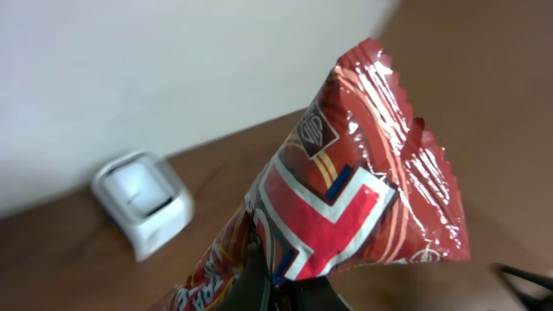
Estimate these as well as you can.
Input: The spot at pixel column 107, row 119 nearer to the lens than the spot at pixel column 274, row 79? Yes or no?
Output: Yes.
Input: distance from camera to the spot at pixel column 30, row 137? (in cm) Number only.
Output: 33.5
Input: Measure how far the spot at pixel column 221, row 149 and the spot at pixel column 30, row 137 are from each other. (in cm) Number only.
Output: 32.7
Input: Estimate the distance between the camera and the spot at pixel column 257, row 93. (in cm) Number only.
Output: 62.9
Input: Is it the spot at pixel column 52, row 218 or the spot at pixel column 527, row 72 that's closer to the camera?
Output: spot at pixel column 52, row 218
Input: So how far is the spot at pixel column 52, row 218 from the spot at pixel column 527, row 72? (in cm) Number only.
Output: 100.7
